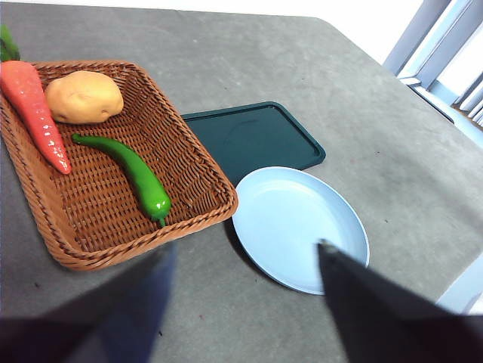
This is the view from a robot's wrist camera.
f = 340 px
Suppose the image is cut in two down the middle and only the left piece is saved. Is the carrot in the saved piece?
yes
The carrot would fall on which page of a book spread, left or right, if the image is printed as-is?
left
